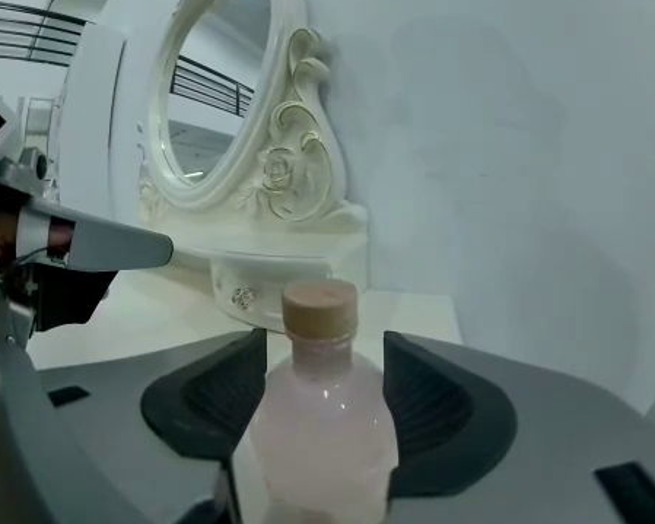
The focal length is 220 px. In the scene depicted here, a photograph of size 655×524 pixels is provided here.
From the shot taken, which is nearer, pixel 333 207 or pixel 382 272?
pixel 333 207

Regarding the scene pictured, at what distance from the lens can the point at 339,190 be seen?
0.286m

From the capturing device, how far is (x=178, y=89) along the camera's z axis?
17.51 inches

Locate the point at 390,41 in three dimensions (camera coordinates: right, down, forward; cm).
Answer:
(9.7, -32.1, 22.2)

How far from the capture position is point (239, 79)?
353 millimetres

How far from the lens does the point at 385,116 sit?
10.31 inches

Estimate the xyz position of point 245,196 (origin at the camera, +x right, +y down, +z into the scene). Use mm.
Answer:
(-142, -110, 354)

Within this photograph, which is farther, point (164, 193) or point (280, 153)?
point (164, 193)

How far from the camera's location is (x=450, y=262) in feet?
0.920

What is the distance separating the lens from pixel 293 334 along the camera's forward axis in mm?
88

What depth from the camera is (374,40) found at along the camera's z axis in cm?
22.9

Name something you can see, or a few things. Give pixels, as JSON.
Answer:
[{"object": "bottle", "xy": [320, 434]}]

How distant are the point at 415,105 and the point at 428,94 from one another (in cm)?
2.5

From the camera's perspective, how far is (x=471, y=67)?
19.5 cm

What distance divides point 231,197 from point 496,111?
1.448 feet

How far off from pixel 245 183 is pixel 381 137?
235 mm

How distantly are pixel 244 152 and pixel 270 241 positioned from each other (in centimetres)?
16.3

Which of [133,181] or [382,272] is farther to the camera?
[133,181]
